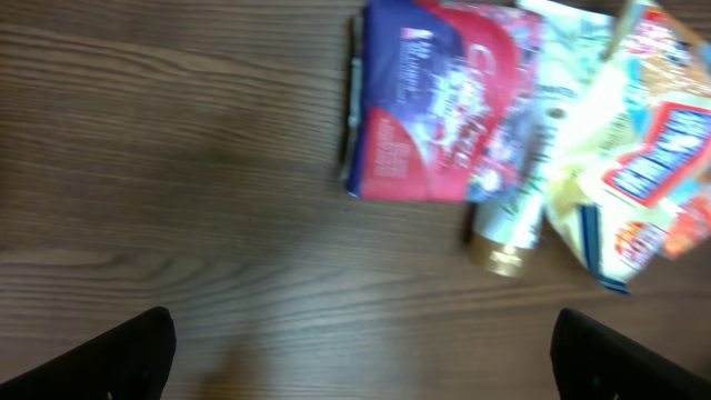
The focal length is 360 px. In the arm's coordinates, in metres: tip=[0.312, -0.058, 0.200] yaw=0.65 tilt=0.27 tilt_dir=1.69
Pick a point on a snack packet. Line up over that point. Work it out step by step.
Snack packet: pixel (628, 178)
Going straight down, the gripper lands at: (321, 184)
Gap right in the picture: about 0.249 m
Gap up in the picture: about 0.008 m
Picture right, in the arm's axes = (cos(yaw), sin(yaw)) = (cos(0.65), sin(0.65)) = (0.796, 0.605)
Picture up, in the arm's axes = (-sin(yaw), cos(yaw)) = (-0.605, 0.796)
Move = gap right * picture right + gap up * picture up = 0.249 * (0.796, 0.605) + 0.008 * (-0.605, 0.796) = (0.193, 0.157) m
Goal = tip + move = (0.312, -0.058) + (0.193, 0.157) = (0.505, 0.099) m
Distance to move = sqrt(0.193^2 + 0.157^2) = 0.249 m
Lined up already (within 0.02 m)? 0.249 >= 0.02, so no
